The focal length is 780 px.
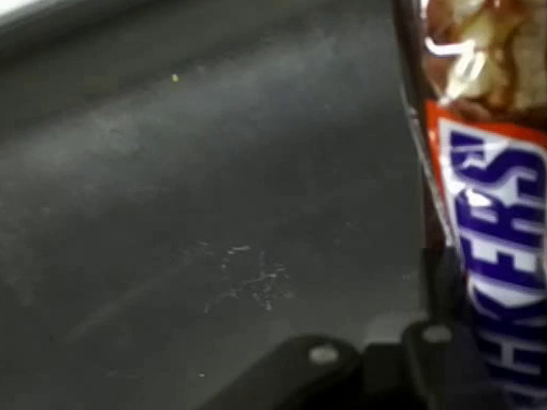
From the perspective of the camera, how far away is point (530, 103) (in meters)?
0.127

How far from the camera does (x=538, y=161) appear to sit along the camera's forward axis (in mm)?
130

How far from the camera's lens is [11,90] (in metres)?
0.403

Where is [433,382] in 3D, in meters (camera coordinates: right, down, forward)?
(0.022, 0.025, 0.107)

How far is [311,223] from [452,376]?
29.7 centimetres

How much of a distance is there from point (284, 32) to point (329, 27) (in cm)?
2.2

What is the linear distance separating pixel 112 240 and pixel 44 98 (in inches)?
3.17

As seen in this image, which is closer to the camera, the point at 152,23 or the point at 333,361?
the point at 333,361

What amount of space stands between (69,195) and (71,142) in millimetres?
29

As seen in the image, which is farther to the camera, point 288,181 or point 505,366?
point 288,181

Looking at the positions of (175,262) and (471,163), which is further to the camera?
(175,262)

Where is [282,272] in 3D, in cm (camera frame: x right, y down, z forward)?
(0.5, 3.6, 41.8)

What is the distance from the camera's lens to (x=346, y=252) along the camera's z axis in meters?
0.409

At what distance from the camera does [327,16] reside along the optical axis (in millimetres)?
368

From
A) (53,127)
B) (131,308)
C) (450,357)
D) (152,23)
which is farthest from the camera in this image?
(131,308)

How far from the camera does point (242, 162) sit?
1.311ft

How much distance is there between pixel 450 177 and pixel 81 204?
31.4cm

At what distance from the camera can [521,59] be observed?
0.125m

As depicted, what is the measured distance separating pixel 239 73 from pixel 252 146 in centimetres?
3.7

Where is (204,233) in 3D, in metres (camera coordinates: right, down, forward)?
(-0.035, 0.015, 0.417)

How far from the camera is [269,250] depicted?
0.415 meters

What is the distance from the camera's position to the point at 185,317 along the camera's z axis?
1.429ft

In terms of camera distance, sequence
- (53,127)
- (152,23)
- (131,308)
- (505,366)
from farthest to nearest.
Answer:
(131,308) > (53,127) > (152,23) > (505,366)
